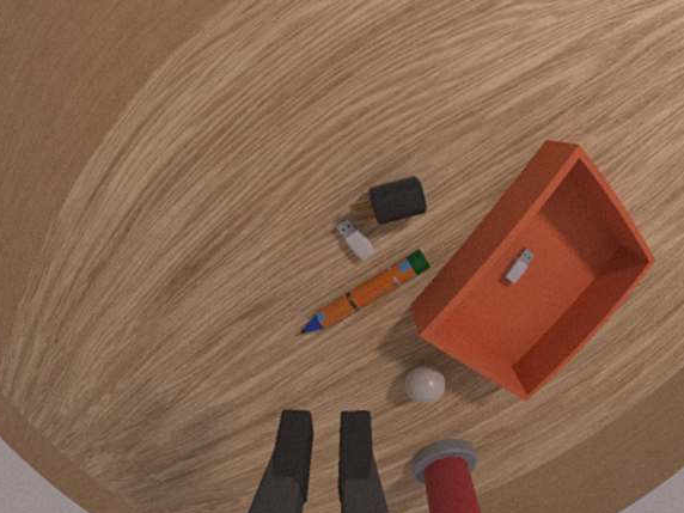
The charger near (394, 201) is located 17.1cm from the end effector's fingertips.
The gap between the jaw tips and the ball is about 21.5cm.
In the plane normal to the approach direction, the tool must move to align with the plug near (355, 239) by 1.1cm right and 0.1cm up.
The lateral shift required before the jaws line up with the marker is 2.1cm right.
